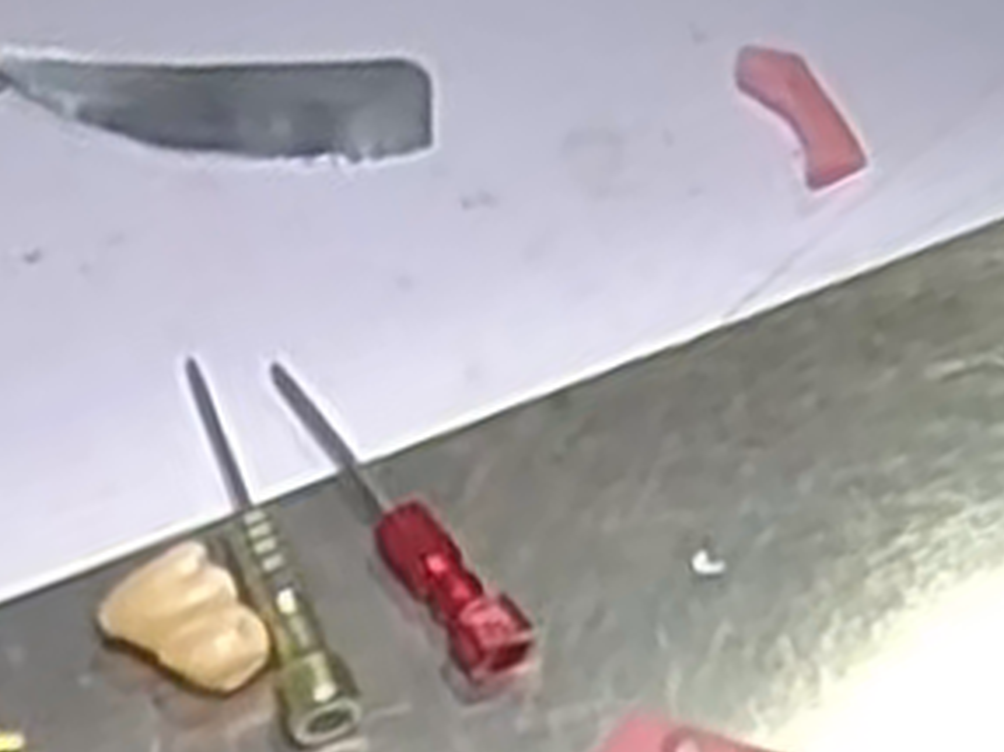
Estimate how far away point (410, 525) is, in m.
0.31
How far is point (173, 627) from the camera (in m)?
0.29
